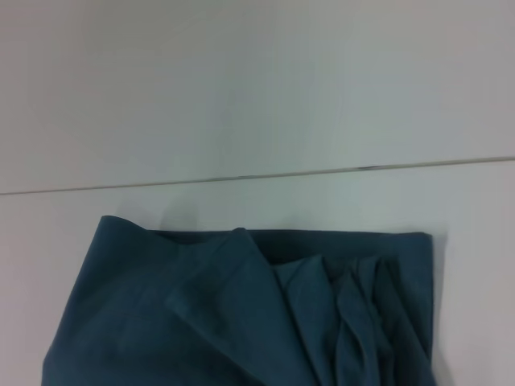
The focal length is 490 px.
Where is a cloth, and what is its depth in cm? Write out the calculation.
Position in the image: (238, 307)
Edge pixels: (68, 301), (432, 301)
Size in the image = 432 - 68 = 364 px
Real size ~ 24.9 cm
Depth = focal length * real size / size in the image = 490 * 24.9 / 364 = 33.5 cm
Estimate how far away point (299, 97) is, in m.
0.452
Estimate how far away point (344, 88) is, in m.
0.435
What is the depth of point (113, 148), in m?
0.535
